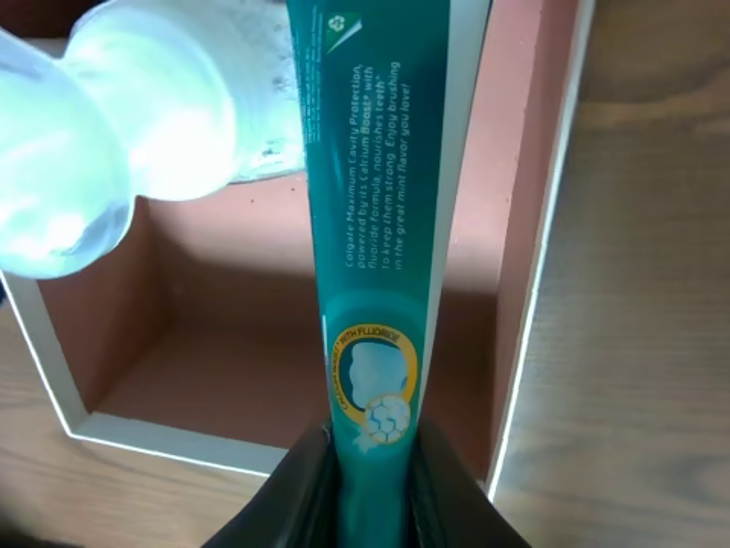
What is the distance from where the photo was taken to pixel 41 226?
0.080 m

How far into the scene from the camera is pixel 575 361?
0.259 m

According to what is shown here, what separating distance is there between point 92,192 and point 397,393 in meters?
0.061

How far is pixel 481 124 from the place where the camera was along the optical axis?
209 mm

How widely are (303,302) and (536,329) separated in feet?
0.409

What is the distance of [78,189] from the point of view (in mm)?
81

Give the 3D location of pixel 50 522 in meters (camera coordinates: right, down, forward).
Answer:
(-0.296, 0.235, 0.465)

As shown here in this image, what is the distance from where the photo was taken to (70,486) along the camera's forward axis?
425mm

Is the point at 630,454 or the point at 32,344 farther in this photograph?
the point at 630,454

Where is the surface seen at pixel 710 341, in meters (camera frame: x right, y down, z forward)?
(0.169, 0.033, 0.237)

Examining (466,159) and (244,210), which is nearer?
(466,159)

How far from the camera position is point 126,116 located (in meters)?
0.096

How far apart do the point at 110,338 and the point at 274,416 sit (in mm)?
89

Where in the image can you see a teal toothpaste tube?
(367,229)

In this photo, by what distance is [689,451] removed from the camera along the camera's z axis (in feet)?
0.893

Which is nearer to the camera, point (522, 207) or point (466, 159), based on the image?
point (522, 207)

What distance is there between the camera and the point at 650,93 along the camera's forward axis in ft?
0.629

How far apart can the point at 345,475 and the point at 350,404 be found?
0.013 meters
